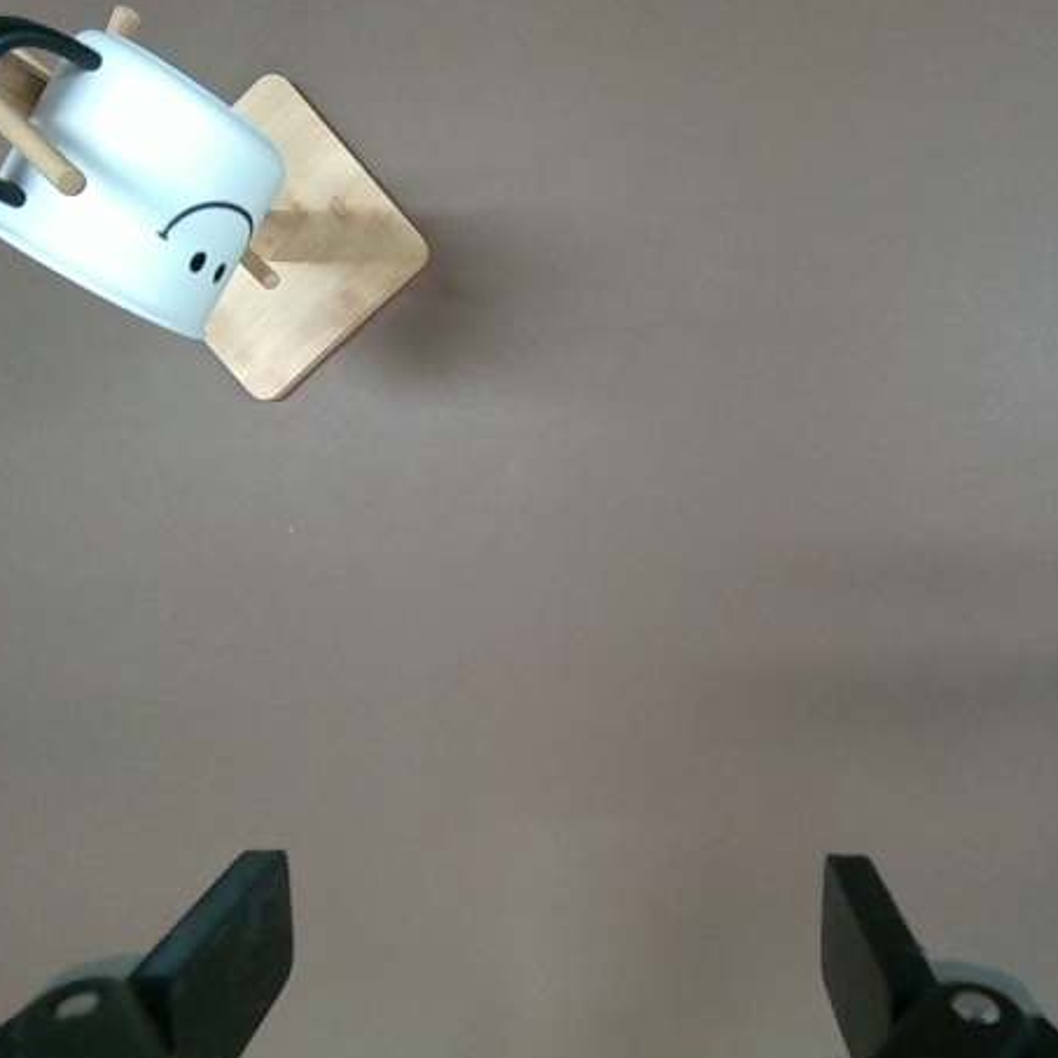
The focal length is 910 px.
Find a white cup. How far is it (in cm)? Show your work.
Pixel: (183, 176)
Endpoints: (40, 259), (152, 57)
Size in the image = √((152 - 40)² + (259 - 57)²) = 231 px
True size ≈ 8.6 cm
Distance from the camera = focal length · true size / size in the image = 910 · 8.6 / 231 = 33.9 cm
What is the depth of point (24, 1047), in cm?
9.8
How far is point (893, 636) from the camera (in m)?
0.637
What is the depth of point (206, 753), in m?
0.669
